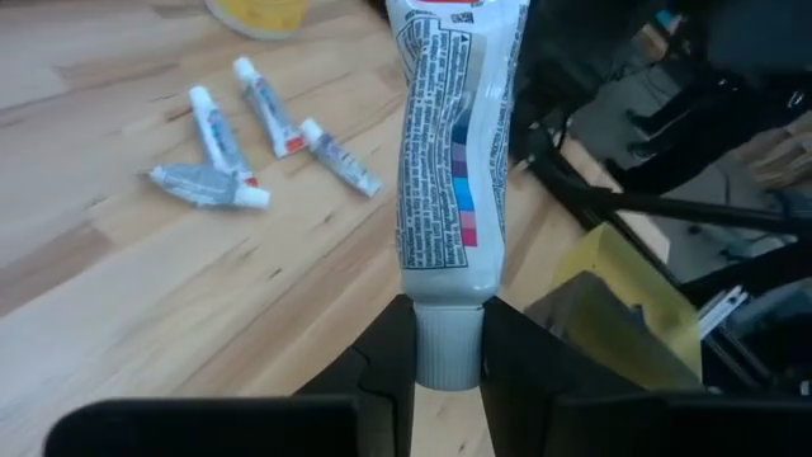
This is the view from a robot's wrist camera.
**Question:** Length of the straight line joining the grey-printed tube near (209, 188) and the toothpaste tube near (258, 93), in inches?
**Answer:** 4.6 in

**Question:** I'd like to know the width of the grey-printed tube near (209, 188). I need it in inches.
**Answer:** 1.3 in

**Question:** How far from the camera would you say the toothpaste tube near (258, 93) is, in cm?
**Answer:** 38.7 cm

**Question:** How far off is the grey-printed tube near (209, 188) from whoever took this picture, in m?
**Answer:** 0.326 m

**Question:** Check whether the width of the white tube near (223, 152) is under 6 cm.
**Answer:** Yes

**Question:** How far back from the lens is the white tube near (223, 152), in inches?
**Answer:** 13.8 in

